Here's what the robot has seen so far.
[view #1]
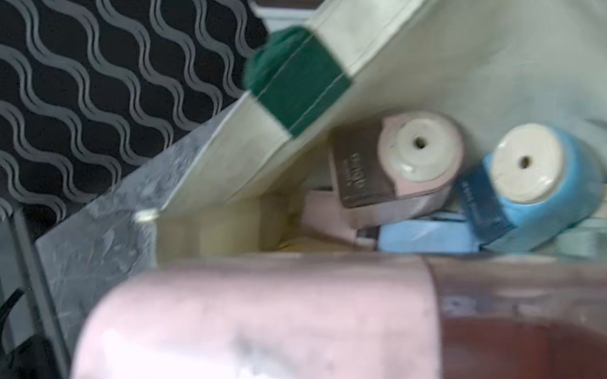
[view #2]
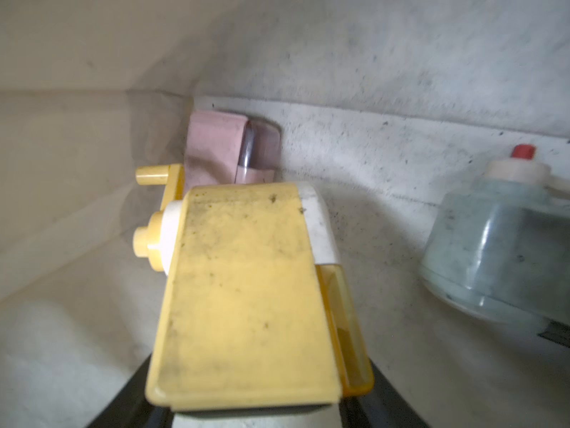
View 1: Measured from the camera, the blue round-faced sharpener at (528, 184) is 273 mm away.
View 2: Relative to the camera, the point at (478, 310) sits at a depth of 145 mm.
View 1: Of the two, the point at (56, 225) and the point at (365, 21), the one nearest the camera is the point at (365, 21).
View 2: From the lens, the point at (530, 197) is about 140 mm away.
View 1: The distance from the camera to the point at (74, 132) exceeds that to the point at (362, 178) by 320 mm.
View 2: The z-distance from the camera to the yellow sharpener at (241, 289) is 72 mm.
